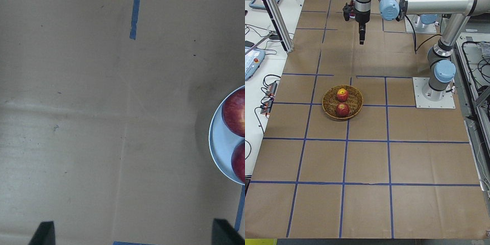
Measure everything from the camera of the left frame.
**Question:** Compared with the jaws, is the plate located at <217, 153> on the left or the right?
**Answer:** Right

**Question:** Approach-axis distance from fingertips to the plate located at <217, 153>, please. [m] Roughly is fine.
**Answer:** 0.30 metres

